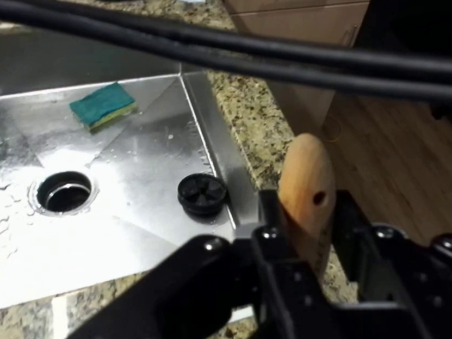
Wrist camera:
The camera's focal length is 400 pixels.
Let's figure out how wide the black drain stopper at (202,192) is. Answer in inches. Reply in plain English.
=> Width-wise, the black drain stopper at (202,192) comes in at 3.3 inches.
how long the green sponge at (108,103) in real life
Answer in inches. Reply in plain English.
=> The real-world length of the green sponge at (108,103) comes to approximately 4.4 inches.
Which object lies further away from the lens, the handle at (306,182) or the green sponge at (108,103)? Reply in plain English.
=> Comparing the green sponge at (108,103) and the handle at (306,182), the more distant object is the green sponge.
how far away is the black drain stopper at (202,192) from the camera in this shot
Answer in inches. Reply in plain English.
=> Along the camera's viewing axis, the black drain stopper at (202,192) is 27.3 inches out.
